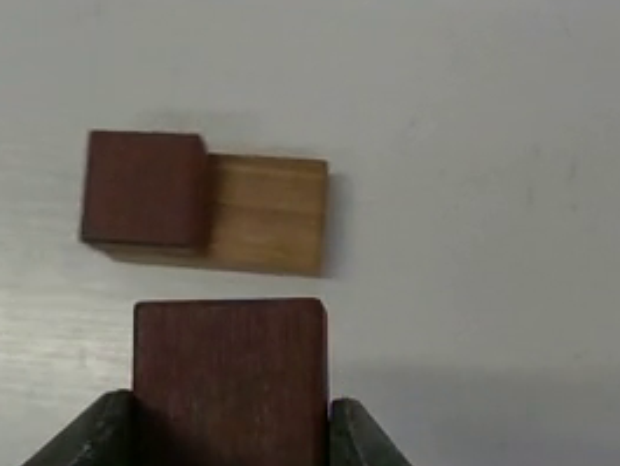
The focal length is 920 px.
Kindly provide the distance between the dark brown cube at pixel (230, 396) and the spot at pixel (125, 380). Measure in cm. It's about 12.2cm.
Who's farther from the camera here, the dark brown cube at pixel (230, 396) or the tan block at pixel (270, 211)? The tan block is farther.
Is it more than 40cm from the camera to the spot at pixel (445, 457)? No
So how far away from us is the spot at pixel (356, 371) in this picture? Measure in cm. 25.1cm.
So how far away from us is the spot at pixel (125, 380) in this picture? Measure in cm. 25.3cm, roughly.
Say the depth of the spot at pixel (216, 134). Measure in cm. Roughly 26.5cm.
